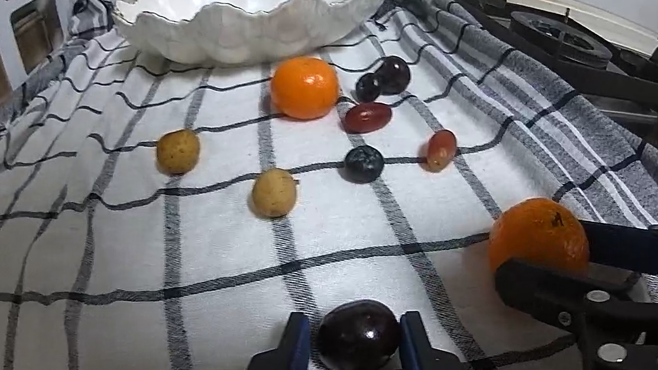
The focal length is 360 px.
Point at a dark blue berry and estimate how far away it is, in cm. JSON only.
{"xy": [363, 163], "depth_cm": 18.4}
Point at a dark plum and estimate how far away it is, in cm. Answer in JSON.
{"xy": [357, 344], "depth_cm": 11.1}
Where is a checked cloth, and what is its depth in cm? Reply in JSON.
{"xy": [133, 318], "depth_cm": 12.8}
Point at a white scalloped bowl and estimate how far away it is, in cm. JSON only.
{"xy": [216, 32], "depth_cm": 22.4}
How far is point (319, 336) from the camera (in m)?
0.118
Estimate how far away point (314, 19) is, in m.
0.243
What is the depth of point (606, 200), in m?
0.181
